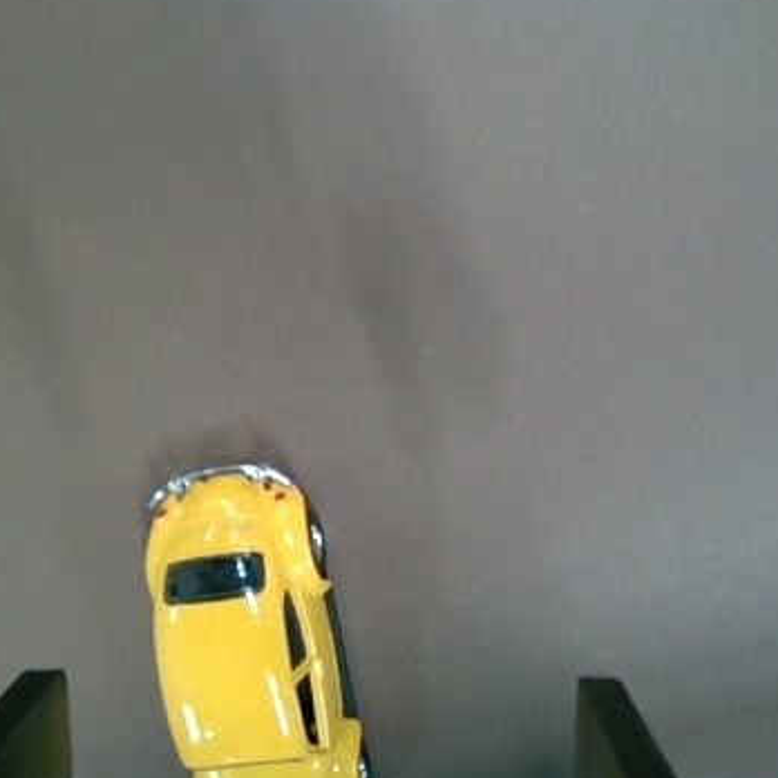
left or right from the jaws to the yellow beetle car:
left
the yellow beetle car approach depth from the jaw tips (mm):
51
